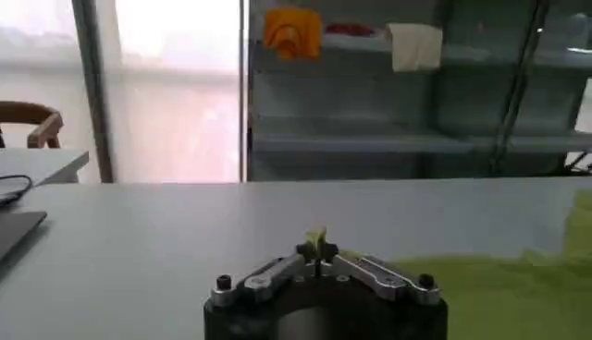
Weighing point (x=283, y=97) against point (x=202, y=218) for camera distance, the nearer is point (x=202, y=218).
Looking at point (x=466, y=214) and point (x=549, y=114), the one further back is point (x=549, y=114).
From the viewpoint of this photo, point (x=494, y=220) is 461 mm away.
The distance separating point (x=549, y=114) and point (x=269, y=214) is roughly 2027 mm.
